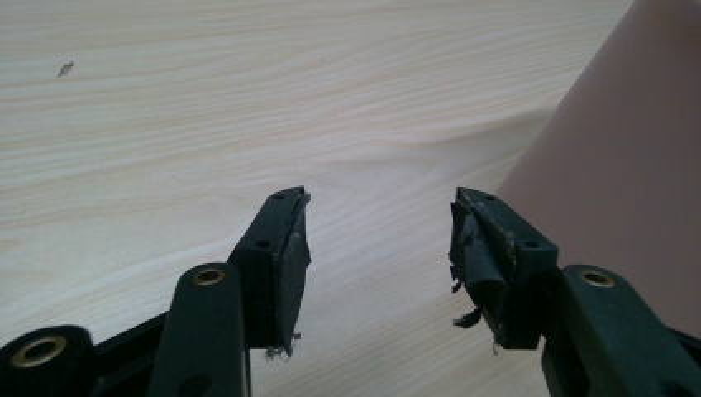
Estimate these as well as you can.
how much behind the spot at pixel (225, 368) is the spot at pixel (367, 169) 16.0 cm
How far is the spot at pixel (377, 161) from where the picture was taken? 21.4 cm
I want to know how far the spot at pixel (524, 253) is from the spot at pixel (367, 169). 14.2 cm
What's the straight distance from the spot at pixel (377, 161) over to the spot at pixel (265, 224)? 13.7 cm
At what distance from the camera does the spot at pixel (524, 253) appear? 7.3 cm
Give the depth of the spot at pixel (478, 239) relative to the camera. 9.0 cm
